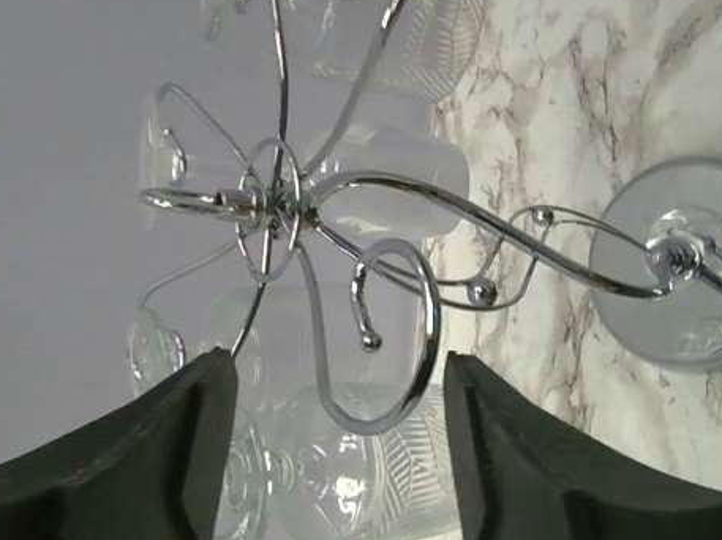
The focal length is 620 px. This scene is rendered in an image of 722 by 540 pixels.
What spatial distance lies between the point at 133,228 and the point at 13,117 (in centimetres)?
12.5

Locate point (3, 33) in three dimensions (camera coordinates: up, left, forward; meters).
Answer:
(0.186, 0.281, 0.491)

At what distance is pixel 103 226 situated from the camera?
52.9cm

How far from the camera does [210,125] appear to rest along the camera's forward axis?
1.882ft

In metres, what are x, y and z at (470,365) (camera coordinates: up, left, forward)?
(-0.020, -0.023, 0.130)

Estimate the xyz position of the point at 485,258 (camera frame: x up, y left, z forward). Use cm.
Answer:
(1.1, -12.1, 60.0)

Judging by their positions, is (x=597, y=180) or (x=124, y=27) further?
(x=124, y=27)

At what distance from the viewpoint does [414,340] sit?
0.69 m

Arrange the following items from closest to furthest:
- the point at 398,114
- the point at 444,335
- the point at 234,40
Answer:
the point at 234,40 < the point at 444,335 < the point at 398,114

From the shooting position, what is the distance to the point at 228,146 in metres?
0.59

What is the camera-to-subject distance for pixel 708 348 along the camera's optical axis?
1.303ft

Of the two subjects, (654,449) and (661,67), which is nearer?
(654,449)

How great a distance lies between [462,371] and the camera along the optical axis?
0.13 metres

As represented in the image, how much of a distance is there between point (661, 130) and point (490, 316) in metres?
0.22

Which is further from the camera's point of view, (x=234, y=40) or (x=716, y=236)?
(x=234, y=40)

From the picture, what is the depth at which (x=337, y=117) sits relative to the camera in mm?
653

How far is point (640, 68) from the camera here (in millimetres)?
482

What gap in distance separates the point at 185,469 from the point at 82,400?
0.47 meters

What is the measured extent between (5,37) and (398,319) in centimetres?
44.8

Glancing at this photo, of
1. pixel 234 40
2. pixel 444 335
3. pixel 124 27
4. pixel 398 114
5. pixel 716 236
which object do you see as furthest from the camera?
pixel 398 114

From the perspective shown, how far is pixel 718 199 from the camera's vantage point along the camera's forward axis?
1.309ft

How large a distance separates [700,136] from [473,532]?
41.5 centimetres

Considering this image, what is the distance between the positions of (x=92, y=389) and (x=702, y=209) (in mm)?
489
